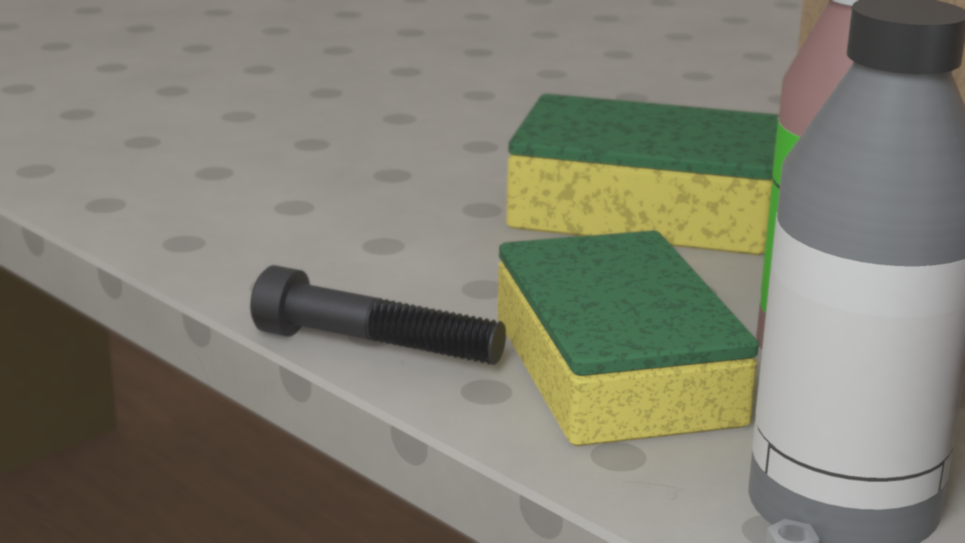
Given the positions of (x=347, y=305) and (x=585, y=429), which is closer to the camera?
(x=585, y=429)

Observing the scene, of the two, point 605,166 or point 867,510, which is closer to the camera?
point 867,510

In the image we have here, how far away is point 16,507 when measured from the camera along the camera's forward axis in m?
2.137

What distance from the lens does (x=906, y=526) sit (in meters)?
0.435

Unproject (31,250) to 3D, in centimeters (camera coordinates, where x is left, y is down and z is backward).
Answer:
(19.4, -0.9, -65.1)

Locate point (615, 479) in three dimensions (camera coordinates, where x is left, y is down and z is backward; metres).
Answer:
(-0.041, 0.064, -0.470)

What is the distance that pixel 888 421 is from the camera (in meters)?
0.418

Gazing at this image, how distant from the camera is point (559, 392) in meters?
0.492

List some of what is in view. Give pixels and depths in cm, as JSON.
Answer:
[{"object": "bottle", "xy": [869, 290], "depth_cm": 40.3}, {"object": "bolt", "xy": [369, 317], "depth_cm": 53.4}]

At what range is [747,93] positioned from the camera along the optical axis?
2.736 feet

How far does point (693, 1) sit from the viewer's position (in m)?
1.021

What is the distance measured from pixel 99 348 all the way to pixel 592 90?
158.8 centimetres

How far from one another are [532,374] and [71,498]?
177.1 centimetres

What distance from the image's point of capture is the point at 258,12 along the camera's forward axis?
0.974 meters

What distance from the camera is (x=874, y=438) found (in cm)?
42.0

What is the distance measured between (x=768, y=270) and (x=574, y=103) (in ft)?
0.569

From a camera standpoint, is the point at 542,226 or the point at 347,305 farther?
the point at 542,226

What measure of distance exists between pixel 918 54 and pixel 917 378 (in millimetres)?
88
